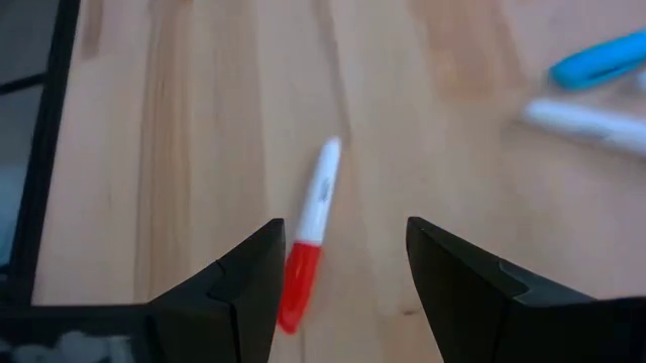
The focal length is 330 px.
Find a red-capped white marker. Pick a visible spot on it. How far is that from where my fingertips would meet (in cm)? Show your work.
Where the fingertips would meet: pixel (352, 236), depth ~ 10.9 cm
Red-capped white marker: pixel (310, 232), depth ~ 15.1 cm
Forward = object depth - fingertip depth = 15.1 - 10.9 = 4.2 cm
Right of the fingertips ~ -1.5 cm
Down from the fingertips ~ 0.5 cm
Straight-line distance = sqrt(forward**2 + right**2 + down**2) = sqrt(4.2**2 + (-1.5)**2 + 0.5**2) = 4.5 cm
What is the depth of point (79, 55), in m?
0.231
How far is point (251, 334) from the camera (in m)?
0.069
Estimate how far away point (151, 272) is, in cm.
16.8
